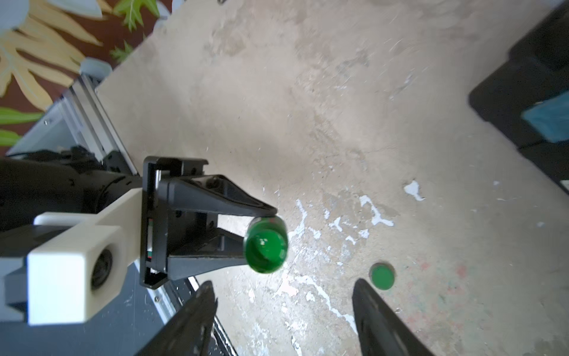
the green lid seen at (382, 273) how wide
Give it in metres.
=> 0.036 metres
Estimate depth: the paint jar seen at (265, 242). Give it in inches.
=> 5.4 inches
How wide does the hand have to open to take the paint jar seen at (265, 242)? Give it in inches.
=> 1.2 inches
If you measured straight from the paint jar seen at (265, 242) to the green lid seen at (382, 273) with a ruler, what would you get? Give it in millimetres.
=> 245 millimetres
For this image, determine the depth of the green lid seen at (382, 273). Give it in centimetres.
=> 29.8 centimetres
